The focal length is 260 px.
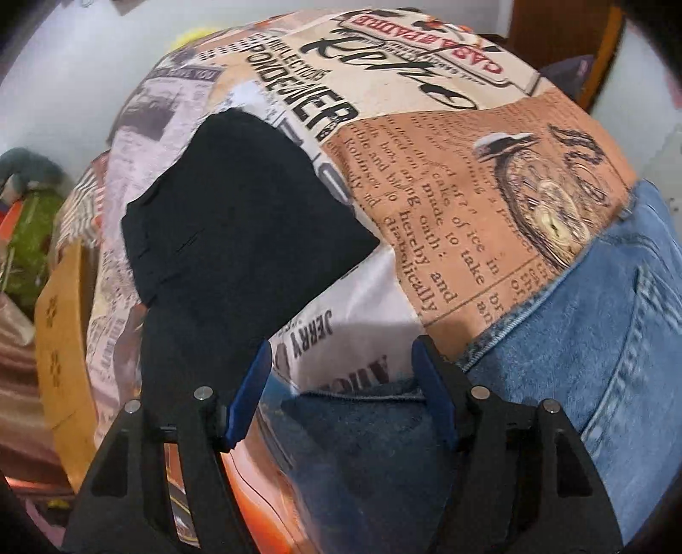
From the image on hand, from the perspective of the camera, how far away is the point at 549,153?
0.179 m

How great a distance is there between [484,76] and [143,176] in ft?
1.536

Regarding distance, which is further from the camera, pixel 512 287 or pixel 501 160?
pixel 501 160

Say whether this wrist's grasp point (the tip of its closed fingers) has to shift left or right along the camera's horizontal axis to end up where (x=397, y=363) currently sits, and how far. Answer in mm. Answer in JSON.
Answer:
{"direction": "right", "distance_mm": 26}

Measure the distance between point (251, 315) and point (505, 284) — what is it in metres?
0.149

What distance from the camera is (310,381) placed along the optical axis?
124 millimetres

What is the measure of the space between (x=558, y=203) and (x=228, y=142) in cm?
28.5

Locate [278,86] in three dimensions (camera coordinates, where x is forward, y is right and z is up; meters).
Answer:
(0.269, -0.084, 0.247)

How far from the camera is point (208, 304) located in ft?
0.561

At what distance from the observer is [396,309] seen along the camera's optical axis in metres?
0.125

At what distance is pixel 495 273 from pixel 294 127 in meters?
0.189

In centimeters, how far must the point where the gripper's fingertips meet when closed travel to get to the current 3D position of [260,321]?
5.1

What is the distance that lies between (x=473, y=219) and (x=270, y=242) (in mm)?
124

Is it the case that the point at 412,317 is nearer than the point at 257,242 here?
Yes

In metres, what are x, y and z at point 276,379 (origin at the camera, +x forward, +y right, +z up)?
(0.133, -0.036, -0.057)

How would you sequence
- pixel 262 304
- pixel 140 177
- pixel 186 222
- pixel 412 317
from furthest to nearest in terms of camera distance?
pixel 140 177 > pixel 186 222 > pixel 262 304 > pixel 412 317

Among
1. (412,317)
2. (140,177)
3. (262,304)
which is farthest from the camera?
(140,177)

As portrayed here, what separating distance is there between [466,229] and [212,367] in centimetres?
18.9

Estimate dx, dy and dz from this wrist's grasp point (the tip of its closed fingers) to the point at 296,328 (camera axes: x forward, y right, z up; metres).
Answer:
(0.004, -0.024, 0.006)

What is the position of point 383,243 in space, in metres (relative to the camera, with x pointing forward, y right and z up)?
(0.136, 0.021, 0.016)

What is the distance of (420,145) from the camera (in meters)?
0.165

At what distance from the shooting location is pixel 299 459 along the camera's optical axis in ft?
0.362

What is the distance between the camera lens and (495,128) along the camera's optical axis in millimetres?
185

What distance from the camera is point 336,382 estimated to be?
119mm

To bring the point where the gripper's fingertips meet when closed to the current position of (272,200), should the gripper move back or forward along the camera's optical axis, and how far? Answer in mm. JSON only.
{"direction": "forward", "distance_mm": 26}

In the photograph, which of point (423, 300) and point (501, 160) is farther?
point (501, 160)

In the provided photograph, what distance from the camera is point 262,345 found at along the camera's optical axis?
105mm
